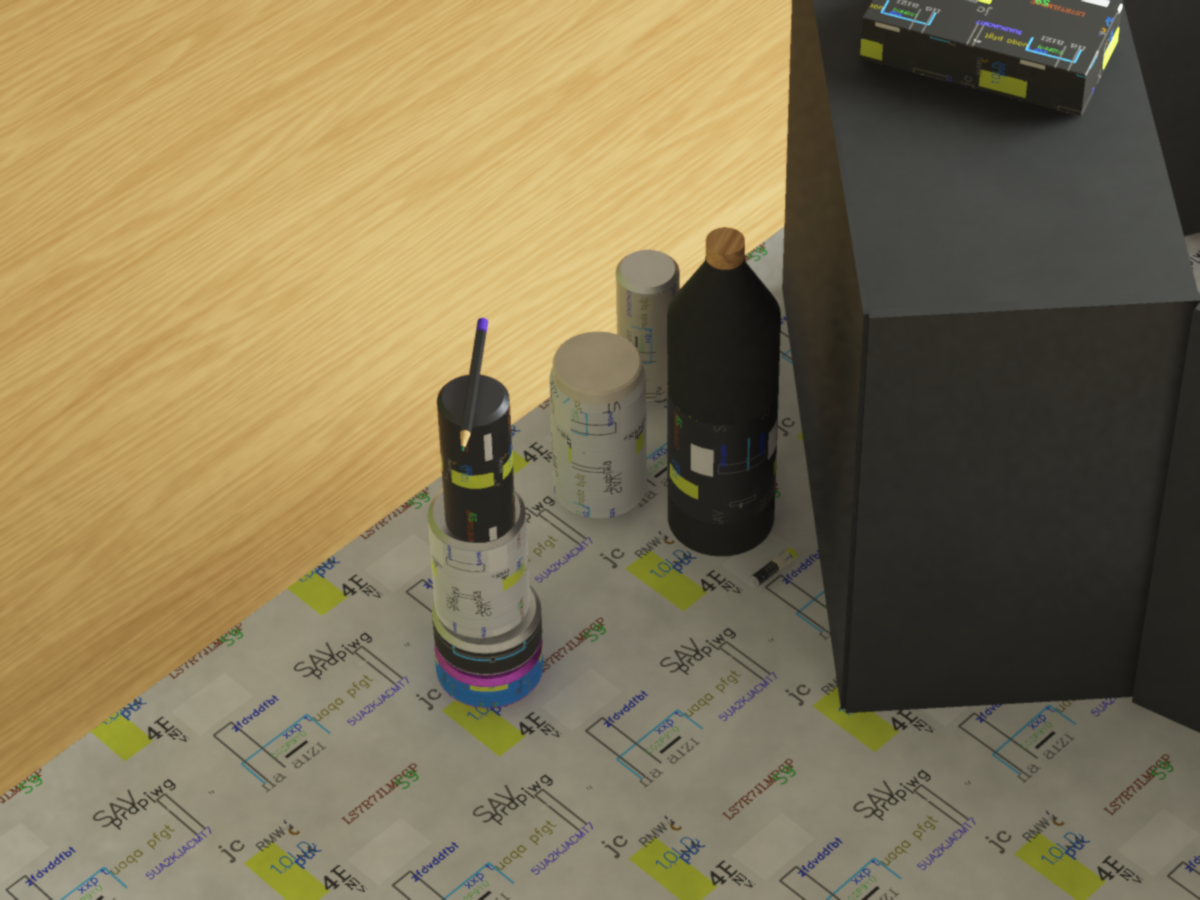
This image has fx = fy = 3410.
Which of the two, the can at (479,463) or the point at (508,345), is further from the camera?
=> The point at (508,345)
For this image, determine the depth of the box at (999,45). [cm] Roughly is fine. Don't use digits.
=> Two hundred forty-eight centimetres
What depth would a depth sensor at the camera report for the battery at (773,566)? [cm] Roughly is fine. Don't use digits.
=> Two hundred seventy-five centimetres
